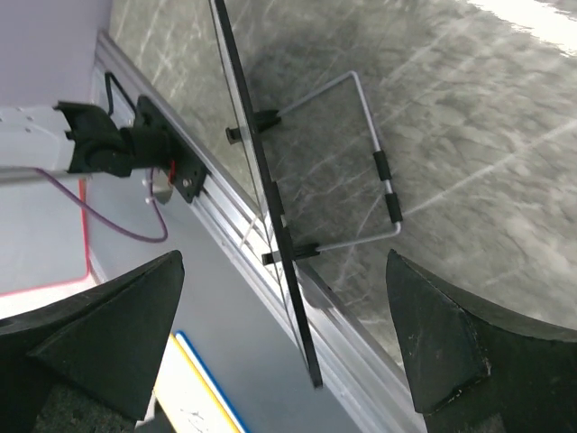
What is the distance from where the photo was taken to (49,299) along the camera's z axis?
0.940 metres

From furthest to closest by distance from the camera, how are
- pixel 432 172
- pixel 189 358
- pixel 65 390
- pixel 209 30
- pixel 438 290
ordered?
pixel 189 358 → pixel 209 30 → pixel 432 172 → pixel 438 290 → pixel 65 390

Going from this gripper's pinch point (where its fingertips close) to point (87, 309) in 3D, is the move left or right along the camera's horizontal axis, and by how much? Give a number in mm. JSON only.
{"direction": "left", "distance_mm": 45}

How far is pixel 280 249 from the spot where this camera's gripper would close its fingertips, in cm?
4.1

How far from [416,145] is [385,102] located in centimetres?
4.7

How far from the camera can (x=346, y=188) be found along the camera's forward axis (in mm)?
346

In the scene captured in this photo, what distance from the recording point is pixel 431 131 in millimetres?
282

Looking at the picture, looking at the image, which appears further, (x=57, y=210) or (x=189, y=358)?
(x=57, y=210)

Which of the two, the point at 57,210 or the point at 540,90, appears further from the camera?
the point at 57,210

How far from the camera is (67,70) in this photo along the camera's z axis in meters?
0.660

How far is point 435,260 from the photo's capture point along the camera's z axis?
29.8 cm

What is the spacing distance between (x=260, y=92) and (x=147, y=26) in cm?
27.6

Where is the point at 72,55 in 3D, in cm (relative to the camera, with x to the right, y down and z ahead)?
(-41.4, -29.5, 64.9)

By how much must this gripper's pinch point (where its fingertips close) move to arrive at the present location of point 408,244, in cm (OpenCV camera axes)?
(10.5, 0.8, 16.2)

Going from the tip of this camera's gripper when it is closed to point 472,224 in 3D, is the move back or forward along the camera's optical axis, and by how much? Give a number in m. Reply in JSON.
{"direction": "forward", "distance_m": 0.123}

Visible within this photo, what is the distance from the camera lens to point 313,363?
189 millimetres

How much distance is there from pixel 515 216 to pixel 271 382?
1.230ft

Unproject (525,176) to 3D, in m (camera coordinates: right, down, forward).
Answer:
(0.160, -0.027, 0.244)

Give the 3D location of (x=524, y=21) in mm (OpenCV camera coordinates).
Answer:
(150, -126, 229)

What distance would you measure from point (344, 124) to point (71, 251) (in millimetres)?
853

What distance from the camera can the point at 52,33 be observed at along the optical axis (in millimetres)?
607

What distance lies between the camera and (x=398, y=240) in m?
0.318

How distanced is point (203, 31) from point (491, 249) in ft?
1.364

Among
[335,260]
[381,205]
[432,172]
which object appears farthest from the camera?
[335,260]

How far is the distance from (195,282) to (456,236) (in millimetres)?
423

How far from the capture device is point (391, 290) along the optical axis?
139mm

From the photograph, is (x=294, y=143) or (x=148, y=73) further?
(x=148, y=73)
